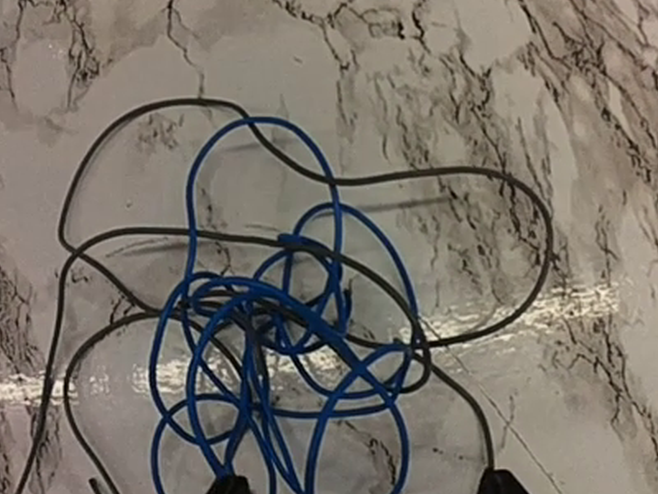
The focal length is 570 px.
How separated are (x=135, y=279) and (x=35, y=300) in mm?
39

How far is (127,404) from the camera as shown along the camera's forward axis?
0.168 m

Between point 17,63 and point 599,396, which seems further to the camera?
point 17,63

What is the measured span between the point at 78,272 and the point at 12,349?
0.124ft

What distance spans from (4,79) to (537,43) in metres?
0.202

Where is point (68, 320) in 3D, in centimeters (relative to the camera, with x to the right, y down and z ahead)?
(-8.6, 2.5, 17.4)

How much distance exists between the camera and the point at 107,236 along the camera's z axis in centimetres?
17.8

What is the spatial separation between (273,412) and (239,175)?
74mm

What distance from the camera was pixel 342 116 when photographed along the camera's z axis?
18.0 centimetres

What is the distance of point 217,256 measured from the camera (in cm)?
17.4

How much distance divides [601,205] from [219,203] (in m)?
0.123

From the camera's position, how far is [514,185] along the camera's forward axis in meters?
0.172

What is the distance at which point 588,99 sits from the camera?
17.6 centimetres

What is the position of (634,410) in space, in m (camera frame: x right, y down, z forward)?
(0.096, 0.053, 0.157)

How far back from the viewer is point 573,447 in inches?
6.17

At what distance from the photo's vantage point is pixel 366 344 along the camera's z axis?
0.547 feet

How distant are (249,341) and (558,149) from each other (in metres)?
0.116

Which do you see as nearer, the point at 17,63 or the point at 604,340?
the point at 604,340

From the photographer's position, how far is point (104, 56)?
0.190 metres

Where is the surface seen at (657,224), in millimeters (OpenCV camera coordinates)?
(109, -6, 167)
